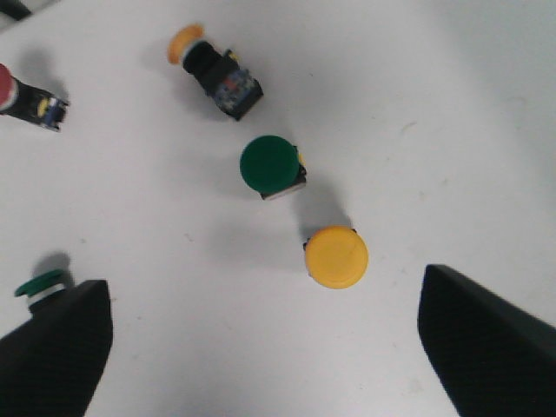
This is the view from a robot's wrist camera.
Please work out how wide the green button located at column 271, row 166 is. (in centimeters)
Roughly 4.0 cm

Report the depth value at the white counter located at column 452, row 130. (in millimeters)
Roughly 338 mm

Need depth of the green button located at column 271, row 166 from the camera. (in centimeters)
Roughly 28.0 cm

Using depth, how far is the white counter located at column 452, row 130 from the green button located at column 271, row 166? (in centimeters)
Roughly 15.7 cm

